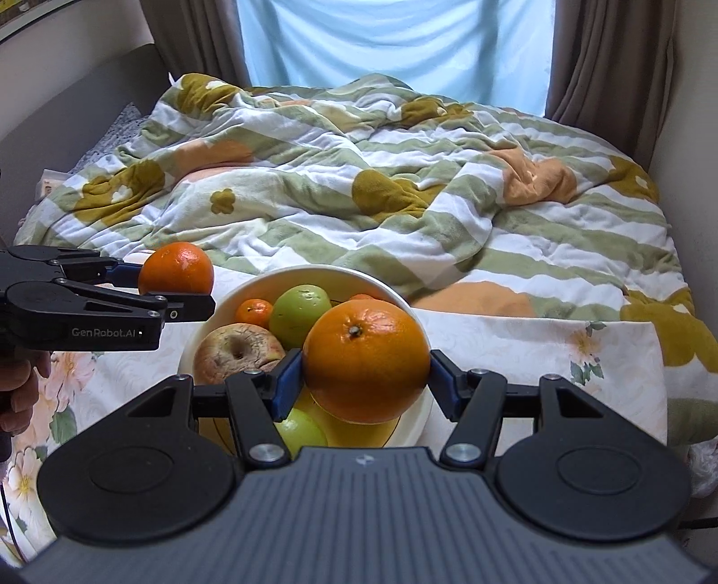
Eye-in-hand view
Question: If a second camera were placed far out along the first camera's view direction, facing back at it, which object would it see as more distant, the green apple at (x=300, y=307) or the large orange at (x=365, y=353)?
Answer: the large orange

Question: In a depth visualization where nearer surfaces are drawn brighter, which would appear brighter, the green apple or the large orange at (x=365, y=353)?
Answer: the large orange

